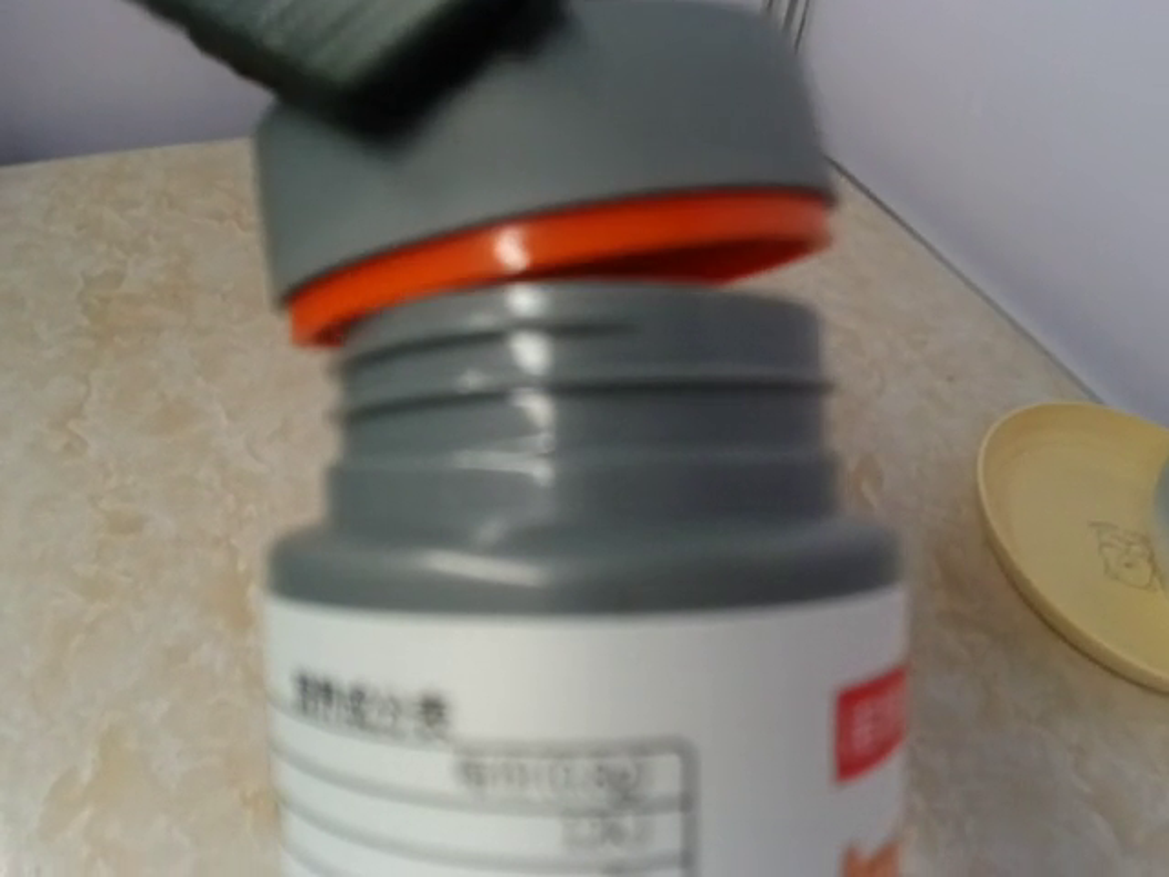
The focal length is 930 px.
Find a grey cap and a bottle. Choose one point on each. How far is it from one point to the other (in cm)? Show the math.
Grey cap: at (643, 99), depth ≈ 5.8 cm
Bottle: at (587, 634), depth ≈ 5.2 cm
Gap in the image plane ≈ 3.3 cm
Depth gap = 5.8 - 5.2 = 0.6 cm
Straight-line distance = √(gap in the image plane² + depth gap²) = √(3.3² + 0.6²) = 3.4 cm
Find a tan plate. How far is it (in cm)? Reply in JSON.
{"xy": [1069, 474], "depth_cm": 48.4}
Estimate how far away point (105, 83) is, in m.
0.638
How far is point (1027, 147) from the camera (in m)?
0.611
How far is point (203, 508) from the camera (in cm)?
40.0
